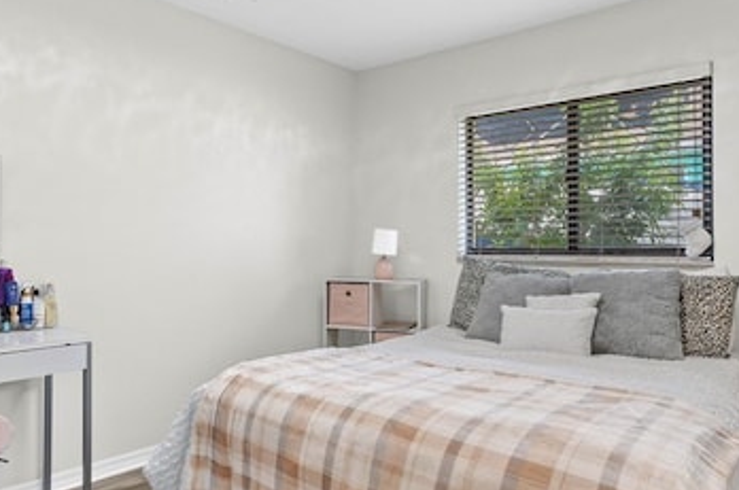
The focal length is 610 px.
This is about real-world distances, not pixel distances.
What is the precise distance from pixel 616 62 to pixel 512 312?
61.5 inches

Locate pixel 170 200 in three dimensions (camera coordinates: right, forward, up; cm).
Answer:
(-113, 335, 25)

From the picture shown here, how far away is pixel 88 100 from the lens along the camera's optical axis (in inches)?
116

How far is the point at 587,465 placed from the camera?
1491 millimetres

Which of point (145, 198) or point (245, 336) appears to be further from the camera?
point (245, 336)

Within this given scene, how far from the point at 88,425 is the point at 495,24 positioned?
311 cm

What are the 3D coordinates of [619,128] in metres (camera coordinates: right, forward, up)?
(1.37, 3.58, 0.65)

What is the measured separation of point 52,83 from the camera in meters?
2.80

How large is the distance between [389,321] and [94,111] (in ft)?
7.98

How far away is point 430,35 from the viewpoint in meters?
3.92

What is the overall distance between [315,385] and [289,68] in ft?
8.70

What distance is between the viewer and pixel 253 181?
12.7ft

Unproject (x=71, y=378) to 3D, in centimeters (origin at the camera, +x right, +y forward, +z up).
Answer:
(-147, 286, -66)

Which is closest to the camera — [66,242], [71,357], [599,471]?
[599,471]

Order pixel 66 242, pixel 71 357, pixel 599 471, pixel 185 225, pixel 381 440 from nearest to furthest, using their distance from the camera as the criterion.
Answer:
pixel 599 471, pixel 381 440, pixel 71 357, pixel 66 242, pixel 185 225

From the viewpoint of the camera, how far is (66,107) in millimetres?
2861

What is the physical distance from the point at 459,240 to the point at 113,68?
2.35 m

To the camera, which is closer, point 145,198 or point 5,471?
point 5,471

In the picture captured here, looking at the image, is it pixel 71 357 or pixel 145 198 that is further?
pixel 145 198

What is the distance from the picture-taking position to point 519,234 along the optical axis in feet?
12.8

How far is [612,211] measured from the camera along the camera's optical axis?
3.60m

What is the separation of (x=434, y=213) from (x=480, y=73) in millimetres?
949

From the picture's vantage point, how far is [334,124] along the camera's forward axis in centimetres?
450
